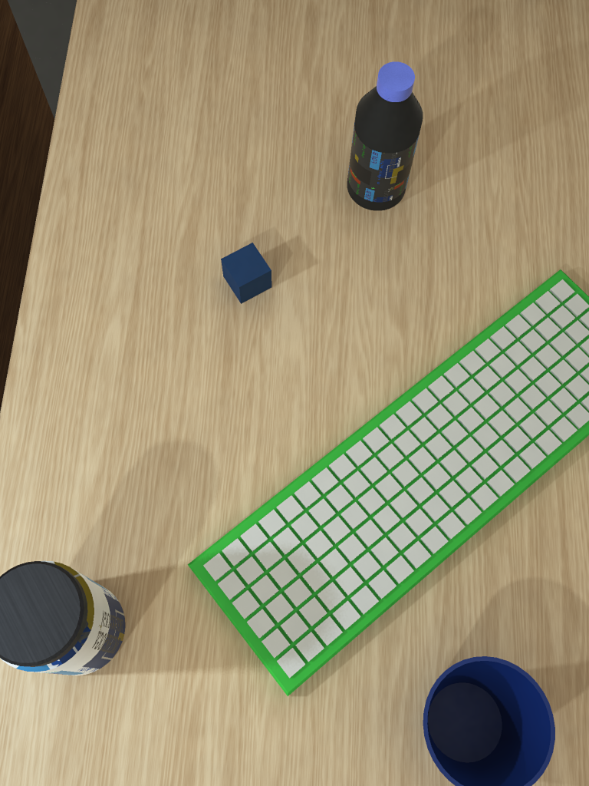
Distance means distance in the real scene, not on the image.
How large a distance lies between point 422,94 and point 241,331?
0.325 metres

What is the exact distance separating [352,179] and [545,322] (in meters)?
0.225

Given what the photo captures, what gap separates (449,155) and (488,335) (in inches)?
8.09

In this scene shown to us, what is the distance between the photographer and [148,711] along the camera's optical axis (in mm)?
640

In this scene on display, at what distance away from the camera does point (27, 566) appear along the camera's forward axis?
538mm

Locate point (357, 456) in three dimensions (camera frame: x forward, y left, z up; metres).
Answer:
(0.696, -0.054, -0.054)

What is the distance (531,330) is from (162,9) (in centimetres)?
52.4

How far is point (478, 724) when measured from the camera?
2.087 feet

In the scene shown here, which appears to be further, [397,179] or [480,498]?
[397,179]

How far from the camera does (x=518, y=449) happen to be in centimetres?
70.0

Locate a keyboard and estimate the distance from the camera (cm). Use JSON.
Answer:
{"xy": [406, 487], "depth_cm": 69.0}

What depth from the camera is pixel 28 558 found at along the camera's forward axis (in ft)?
2.229

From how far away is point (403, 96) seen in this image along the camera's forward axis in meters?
0.668

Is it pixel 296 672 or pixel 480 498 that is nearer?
pixel 296 672

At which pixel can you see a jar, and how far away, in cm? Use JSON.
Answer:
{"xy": [57, 620], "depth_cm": 52.7}

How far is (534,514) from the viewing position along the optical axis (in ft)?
2.289

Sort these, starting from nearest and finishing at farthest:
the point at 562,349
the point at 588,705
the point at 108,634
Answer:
the point at 108,634 < the point at 588,705 < the point at 562,349

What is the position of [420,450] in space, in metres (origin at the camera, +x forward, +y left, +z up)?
(0.698, -0.108, -0.049)

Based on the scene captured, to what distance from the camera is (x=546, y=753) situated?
0.558 m
